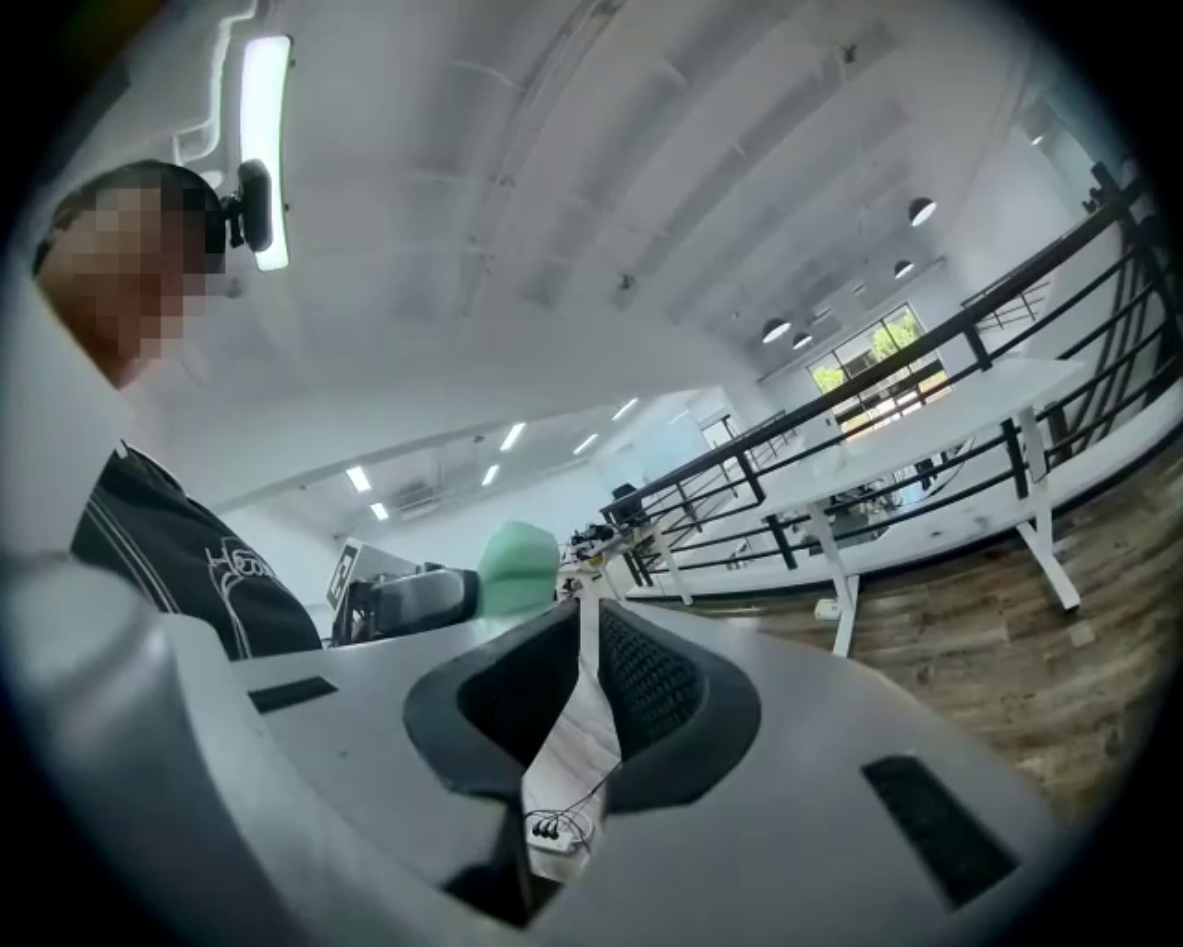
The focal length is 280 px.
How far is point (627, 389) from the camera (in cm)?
411.0
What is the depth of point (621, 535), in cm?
210.5
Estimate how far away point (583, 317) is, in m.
3.953
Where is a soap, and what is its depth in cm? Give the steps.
Pixel: (518, 561)
Opposite edges: (477, 569), (557, 569)
Apparent size = 557 - 477 = 80 px
Actual size ≈ 4.4 cm
Depth = focal length · actual size / apparent size = 280 · 4.4 / 80 = 15.4 cm
